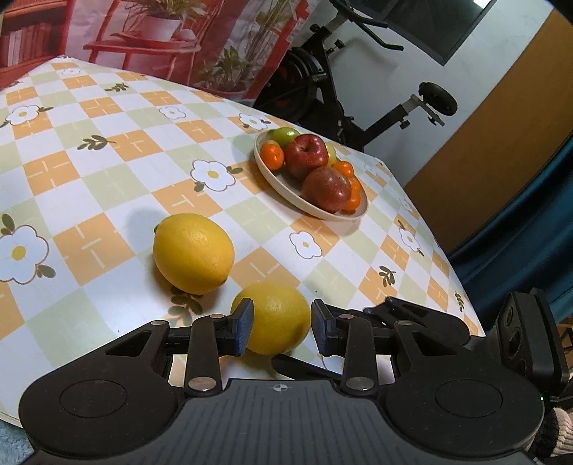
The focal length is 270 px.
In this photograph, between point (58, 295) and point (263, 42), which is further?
point (263, 42)

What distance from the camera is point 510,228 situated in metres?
0.68

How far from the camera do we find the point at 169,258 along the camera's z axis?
0.17 meters

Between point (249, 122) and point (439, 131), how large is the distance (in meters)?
1.25

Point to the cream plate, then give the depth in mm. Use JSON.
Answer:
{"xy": [271, 178], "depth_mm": 318}

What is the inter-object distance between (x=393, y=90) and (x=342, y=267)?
1.38 metres

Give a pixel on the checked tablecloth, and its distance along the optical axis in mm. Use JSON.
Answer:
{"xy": [107, 171], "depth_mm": 227}

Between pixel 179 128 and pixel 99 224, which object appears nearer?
pixel 99 224

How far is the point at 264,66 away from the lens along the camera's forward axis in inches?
43.36

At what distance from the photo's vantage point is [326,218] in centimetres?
33.3

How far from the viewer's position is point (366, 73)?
1.27m

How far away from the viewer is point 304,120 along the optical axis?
136.1cm

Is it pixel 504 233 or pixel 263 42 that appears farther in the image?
pixel 263 42

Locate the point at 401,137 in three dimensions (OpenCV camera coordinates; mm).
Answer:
(679, -589, 1328)

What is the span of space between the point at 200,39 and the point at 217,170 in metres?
0.81

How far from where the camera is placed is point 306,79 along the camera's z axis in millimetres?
1183

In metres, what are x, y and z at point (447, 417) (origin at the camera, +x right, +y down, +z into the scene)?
(0.037, 0.039, 0.041)

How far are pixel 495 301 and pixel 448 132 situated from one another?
1.03m

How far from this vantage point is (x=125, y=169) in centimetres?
24.1
